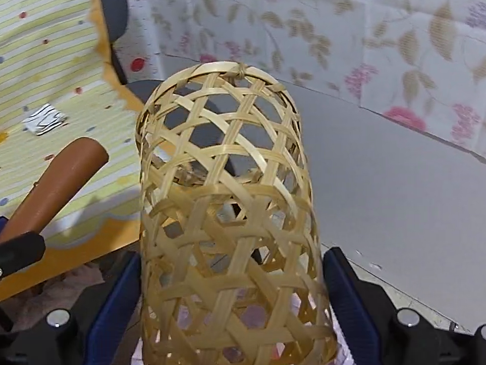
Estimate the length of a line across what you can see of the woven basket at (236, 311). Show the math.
Real size ≈ 6.6 cm
Opposite edges: (140, 243), (313, 214)
Size in the image = √((313 - 140)² + (243 - 214)²) = 175 px
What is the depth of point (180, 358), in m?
0.085
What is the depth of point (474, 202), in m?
0.397
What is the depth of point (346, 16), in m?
0.424
